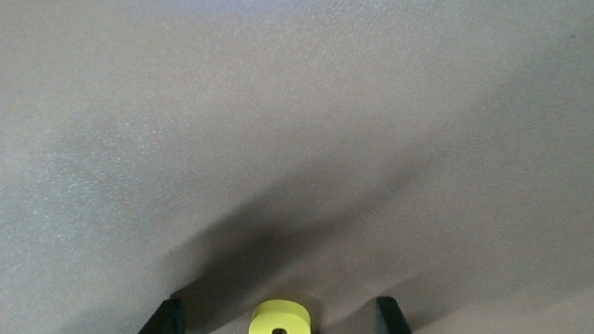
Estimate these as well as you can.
fingertip distance (the yellow u-shaped letter): 2.3 centimetres
